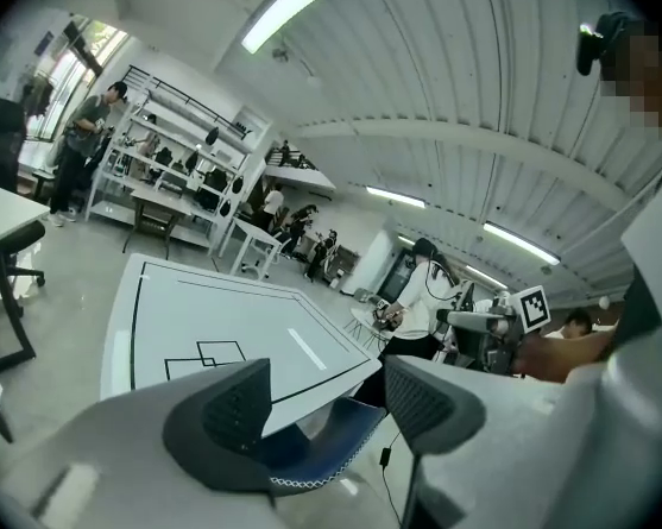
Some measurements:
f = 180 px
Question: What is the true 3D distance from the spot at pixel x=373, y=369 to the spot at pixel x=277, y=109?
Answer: 13.0 ft.

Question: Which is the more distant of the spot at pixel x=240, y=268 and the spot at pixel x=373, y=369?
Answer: The spot at pixel x=240, y=268.

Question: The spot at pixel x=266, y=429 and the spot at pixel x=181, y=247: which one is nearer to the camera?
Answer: The spot at pixel x=266, y=429.

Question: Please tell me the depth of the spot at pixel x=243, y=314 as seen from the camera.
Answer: 1.7 ft.

